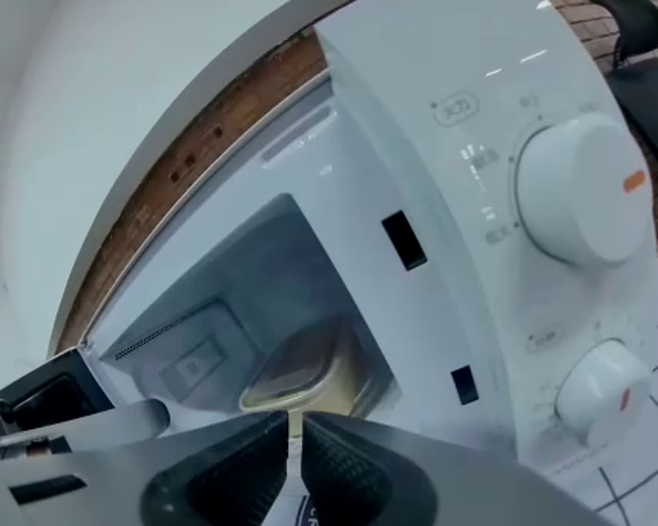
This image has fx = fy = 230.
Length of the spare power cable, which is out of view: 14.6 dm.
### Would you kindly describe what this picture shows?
The picture presents a close, tilted view from a gripper facing an open white microwave that holds a lidded plastic container.

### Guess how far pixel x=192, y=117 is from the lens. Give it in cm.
52.0cm

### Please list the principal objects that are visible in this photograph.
The photograph shows a white microwave with two dials, a lidded plastic container, a gripper, and a brick surface.

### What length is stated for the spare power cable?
The stated length of the spare power cable is 14.6 dm.

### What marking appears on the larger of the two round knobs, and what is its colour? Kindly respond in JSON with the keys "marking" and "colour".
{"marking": "short bar", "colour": "orange"}

